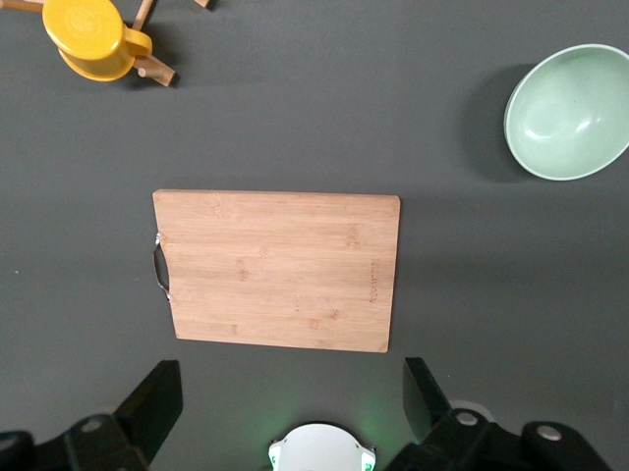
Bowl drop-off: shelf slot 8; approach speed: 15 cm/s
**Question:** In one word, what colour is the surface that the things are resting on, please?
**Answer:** Grey

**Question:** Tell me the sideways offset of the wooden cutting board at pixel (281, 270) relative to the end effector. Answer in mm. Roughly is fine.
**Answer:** left: 41

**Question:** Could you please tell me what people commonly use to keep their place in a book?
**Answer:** A bookmark

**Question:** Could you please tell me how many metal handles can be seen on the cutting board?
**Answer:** Just one

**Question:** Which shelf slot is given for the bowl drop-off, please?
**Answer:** Shelf slot 8

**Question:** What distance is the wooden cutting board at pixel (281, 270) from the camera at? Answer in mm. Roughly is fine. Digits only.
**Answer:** 535

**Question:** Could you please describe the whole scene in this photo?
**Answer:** A light wooden cutting board lies near the middle, with a pale green bowl to the upper right and a yellow mug on a wooden rack at the upper left. Dark gripper parts reach in from the bottom corners, and a rounded white object sits between them.

